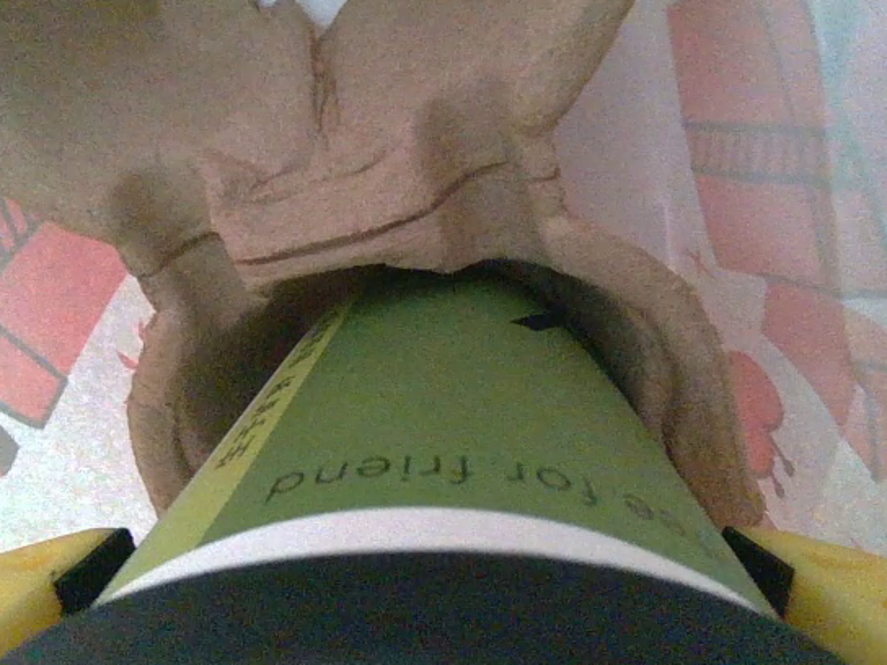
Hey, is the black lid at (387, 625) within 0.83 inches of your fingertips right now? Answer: No
